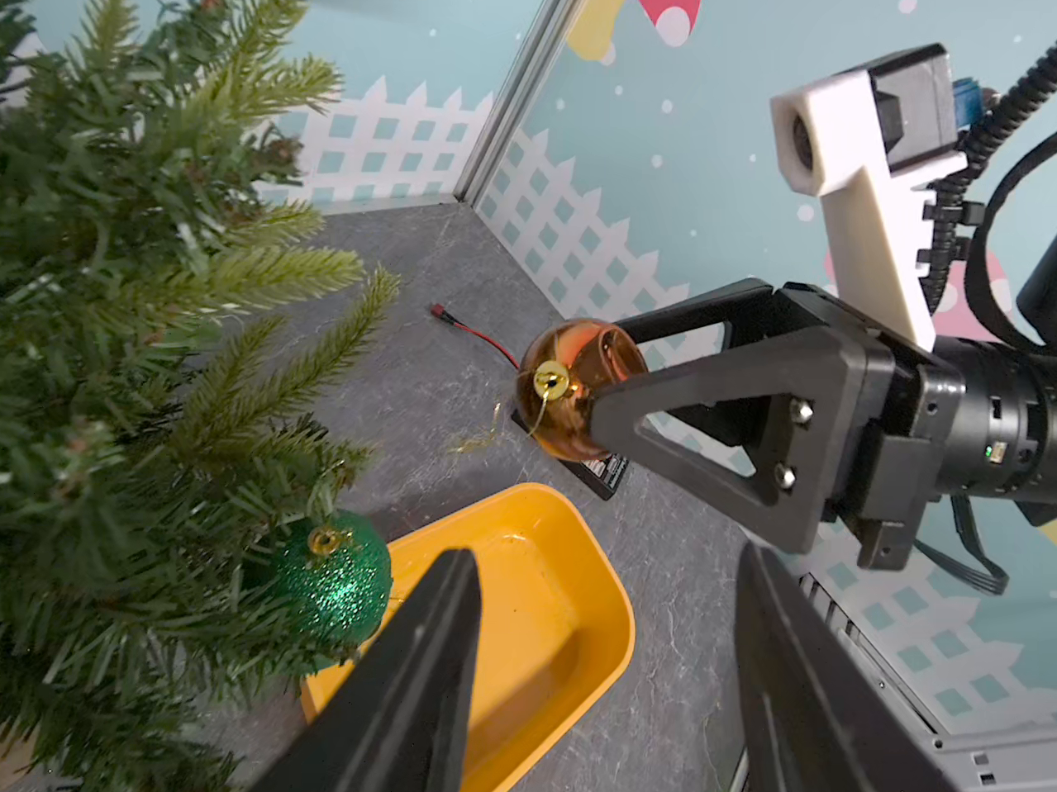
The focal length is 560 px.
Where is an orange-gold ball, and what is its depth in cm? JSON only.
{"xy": [584, 357], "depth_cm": 19.0}
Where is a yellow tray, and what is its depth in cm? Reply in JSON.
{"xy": [556, 642], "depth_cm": 48.9}
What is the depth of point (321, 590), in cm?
20.4
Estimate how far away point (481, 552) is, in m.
0.498
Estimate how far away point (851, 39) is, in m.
0.589
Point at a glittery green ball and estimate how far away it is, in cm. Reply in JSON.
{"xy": [330, 563], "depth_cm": 21.0}
